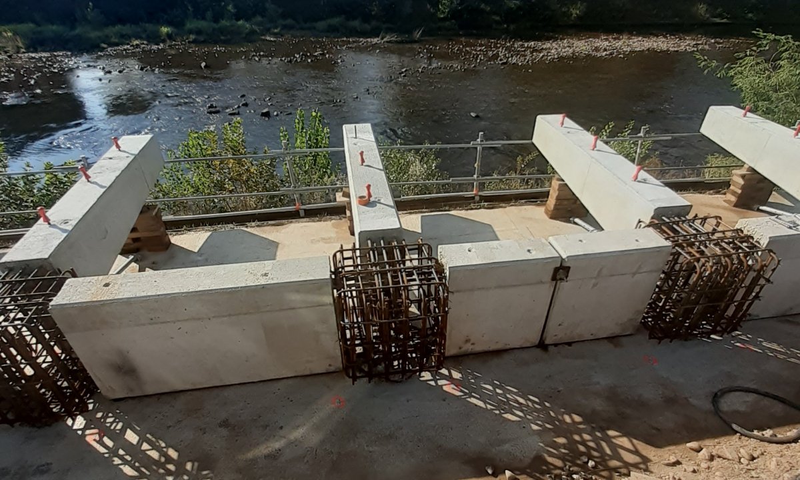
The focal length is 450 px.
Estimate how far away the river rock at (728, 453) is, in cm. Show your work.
Edges: (715, 451), (739, 458)
True size ≈ 20.7 cm
Size in the image = √((739 - 715)² + (458 - 451)²) = 25 px
Distance = focal length × true size / size in the image = 450 × 20.7 / 25 = 372.6 cm
